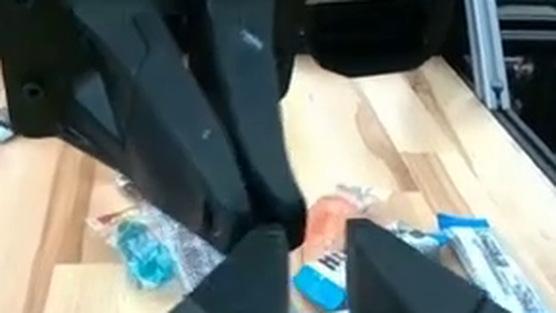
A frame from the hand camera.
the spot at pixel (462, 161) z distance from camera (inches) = 17.6
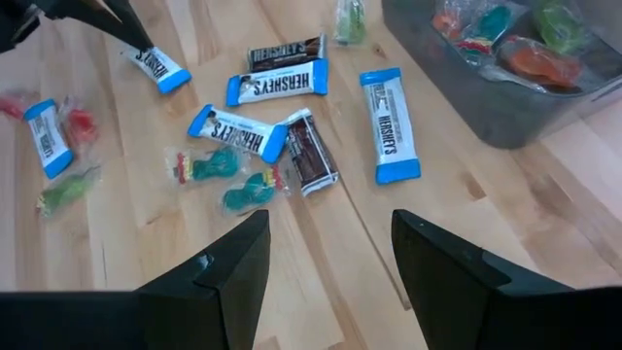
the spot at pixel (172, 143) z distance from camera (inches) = 11.7
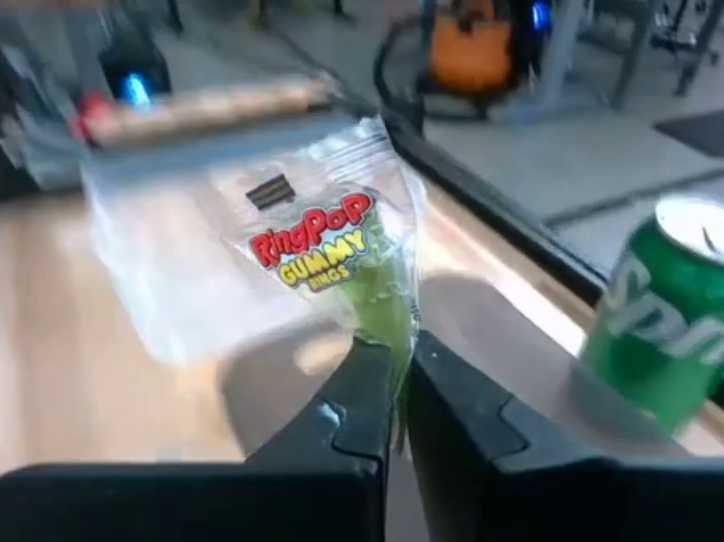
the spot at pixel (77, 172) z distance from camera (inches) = 17.7
